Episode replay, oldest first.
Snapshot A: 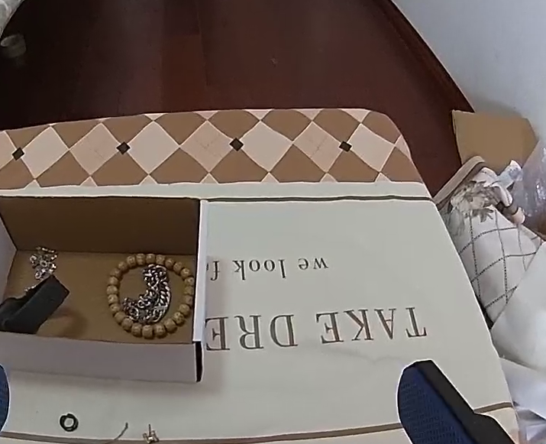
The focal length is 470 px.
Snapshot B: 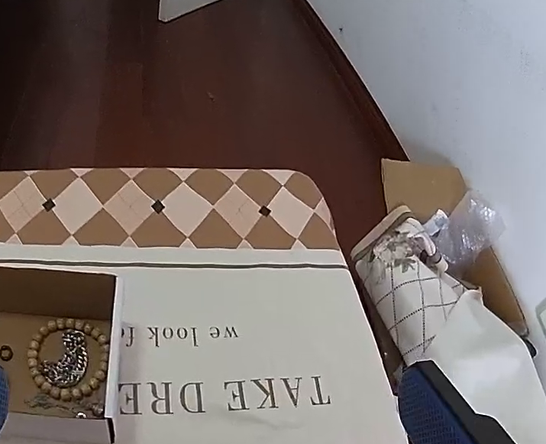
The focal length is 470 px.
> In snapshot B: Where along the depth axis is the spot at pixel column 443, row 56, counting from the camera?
~113.9 centimeters
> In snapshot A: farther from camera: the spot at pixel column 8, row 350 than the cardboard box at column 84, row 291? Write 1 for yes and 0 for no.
0
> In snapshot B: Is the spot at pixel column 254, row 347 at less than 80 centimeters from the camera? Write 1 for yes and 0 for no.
1
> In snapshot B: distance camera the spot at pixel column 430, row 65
~119.9 centimeters
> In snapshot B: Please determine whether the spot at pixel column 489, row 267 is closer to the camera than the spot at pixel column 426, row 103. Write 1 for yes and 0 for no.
1
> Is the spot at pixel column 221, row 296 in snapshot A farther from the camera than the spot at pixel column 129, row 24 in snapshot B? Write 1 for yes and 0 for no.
0
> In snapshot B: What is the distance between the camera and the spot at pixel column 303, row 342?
~44.2 centimeters
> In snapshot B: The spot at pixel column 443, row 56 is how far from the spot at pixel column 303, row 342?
~98.6 centimeters
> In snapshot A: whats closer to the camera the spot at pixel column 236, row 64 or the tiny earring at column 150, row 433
the tiny earring at column 150, row 433
